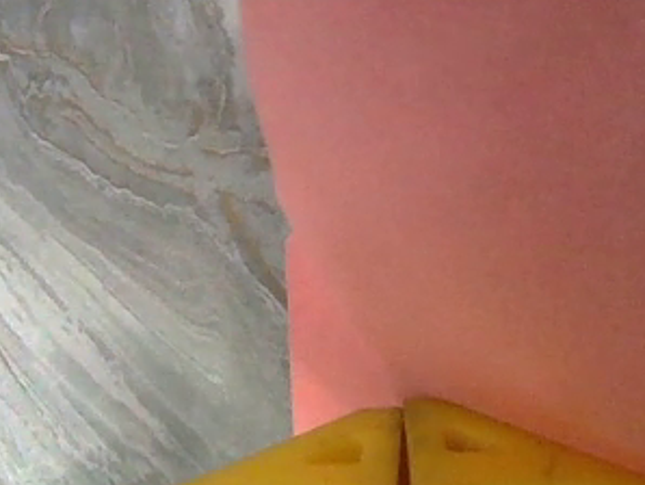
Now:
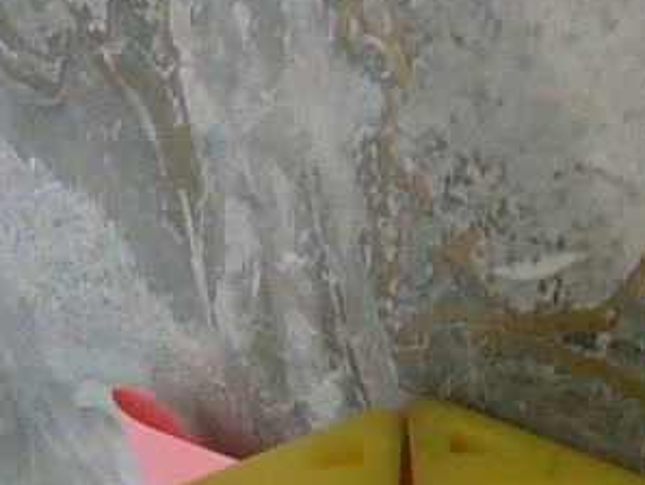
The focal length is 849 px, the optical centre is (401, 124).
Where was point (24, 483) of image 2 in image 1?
[30, 12]
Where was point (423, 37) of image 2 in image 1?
out of view
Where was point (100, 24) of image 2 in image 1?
out of view
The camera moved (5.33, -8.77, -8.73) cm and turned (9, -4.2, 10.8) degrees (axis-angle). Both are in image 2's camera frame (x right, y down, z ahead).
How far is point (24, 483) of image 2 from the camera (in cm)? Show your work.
Same point in image 1: (30, 12)
Lens distortion: small
With the camera's turn undone = (30, 12) rotated by (-9, 4.2, -10.8) degrees = (101, 210)
Parallax in y = 210 - 483 = -273 px
Pixels from centre = 210 - 124 = 86 px
Depth = (focal length * move down - pixels from centre * move ahead) / parallax = (849 * (-8.77) - 86 * (-8.73)) / (-273) = (-7445.73 - (-750.78)) / (-273) = -6694.95 / (-273) = 24.5 cm
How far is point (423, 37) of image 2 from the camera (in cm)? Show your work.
Same point in image 1: out of view, so can't triangulate
Depth by eye ~ 7.9 cm
